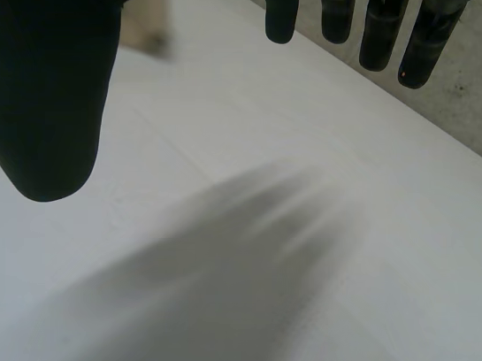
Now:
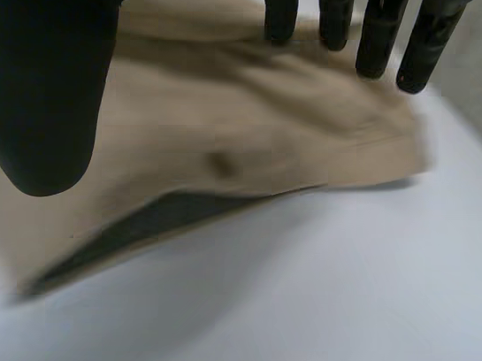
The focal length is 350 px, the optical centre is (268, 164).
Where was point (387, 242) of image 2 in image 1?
[361, 181]
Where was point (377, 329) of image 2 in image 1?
[369, 238]
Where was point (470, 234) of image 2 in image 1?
[426, 175]
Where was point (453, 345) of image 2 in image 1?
[433, 246]
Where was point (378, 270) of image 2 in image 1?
[359, 199]
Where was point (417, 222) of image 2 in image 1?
[381, 167]
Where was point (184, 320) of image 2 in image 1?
[211, 236]
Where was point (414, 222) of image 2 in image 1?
[378, 167]
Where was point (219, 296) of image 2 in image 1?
[234, 220]
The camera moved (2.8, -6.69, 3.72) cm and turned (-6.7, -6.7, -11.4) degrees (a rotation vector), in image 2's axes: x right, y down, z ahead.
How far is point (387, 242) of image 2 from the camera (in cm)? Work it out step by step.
In image 1: (361, 181)
Lens distortion: small
Corrected for the turn = (361, 181) rotated by (6.7, 6.7, 11.4) degrees = (405, 163)
Parallax in y = 163 - 242 = -79 px
Pixels from centre = 163 - 164 = -1 px
Depth = (focal length * move down - pixels from centre * move ahead) / parallax = (350 * (-6.69) - (-1) * 3.72) / (-79) = (-2341.5 - (-3.72)) / (-79) = -2337.78 / (-79) = 29.6 cm
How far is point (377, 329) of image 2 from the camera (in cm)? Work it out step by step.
In image 1: (369, 238)
Lens distortion: small
Corrected for the turn = (369, 238) rotated by (6.7, 6.7, 11.4) degrees = (399, 221)
Parallax in y = 221 - 329 = -108 px
Pixels from centre = 221 - 164 = 57 px
Depth = (focal length * move down - pixels from centre * move ahead) / parallax = (350 * (-6.69) - 57 * 3.72) / (-108) = (-2341.5 - 212.04) / (-108) = -2553.54 / (-108) = 23.6 cm
